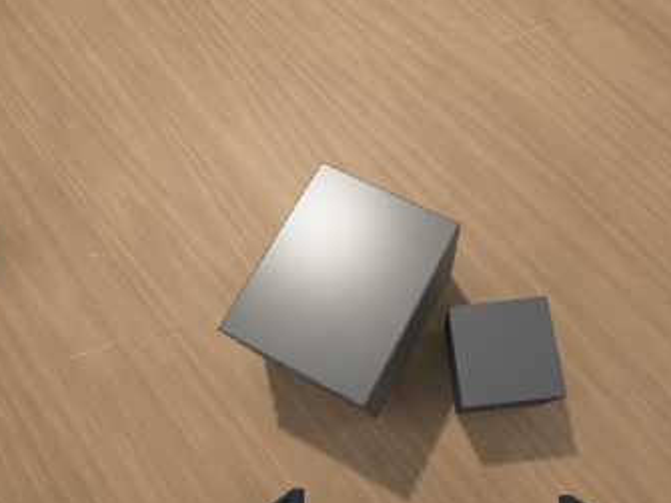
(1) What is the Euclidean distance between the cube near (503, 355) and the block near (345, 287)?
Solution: 0.045m
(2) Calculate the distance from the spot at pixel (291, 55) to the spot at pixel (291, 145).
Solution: 0.040m
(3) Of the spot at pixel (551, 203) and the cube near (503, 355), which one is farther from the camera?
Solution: the spot at pixel (551, 203)
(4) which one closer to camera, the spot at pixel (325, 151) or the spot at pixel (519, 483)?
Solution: the spot at pixel (519, 483)
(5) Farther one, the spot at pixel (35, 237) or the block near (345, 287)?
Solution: the spot at pixel (35, 237)
